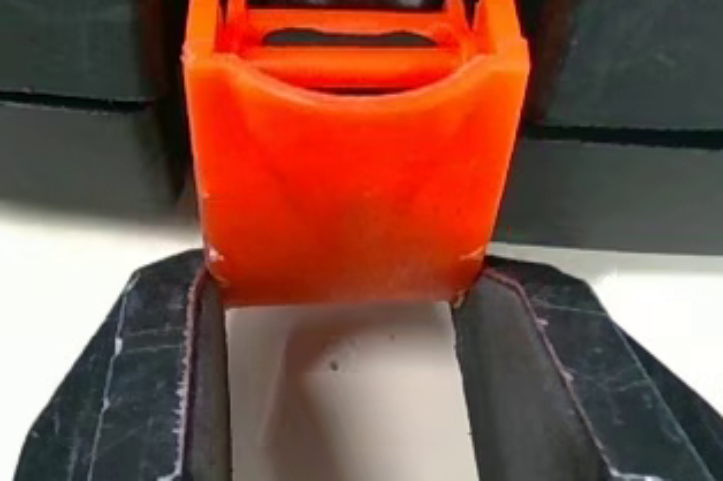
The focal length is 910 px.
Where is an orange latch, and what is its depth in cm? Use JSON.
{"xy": [351, 159], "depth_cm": 8.1}
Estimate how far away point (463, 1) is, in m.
0.09
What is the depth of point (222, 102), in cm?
7.8
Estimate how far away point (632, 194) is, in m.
0.10
